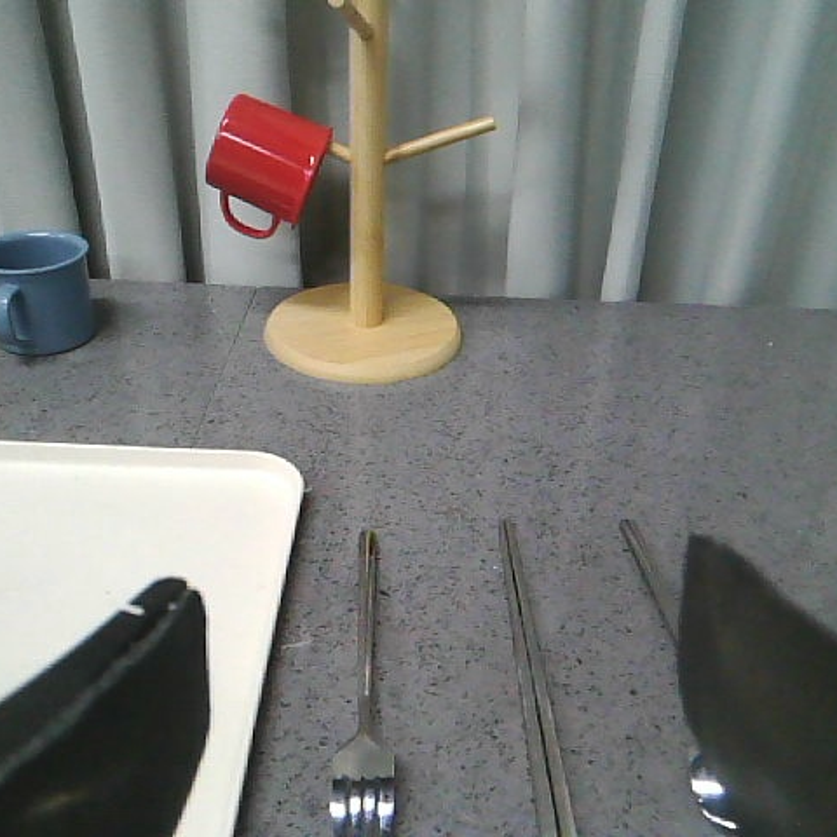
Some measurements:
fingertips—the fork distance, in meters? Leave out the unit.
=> 0.245
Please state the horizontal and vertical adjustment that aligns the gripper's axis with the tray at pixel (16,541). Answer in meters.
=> 0.219 to the left, 0.154 down
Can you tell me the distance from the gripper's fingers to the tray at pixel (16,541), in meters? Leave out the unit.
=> 0.395
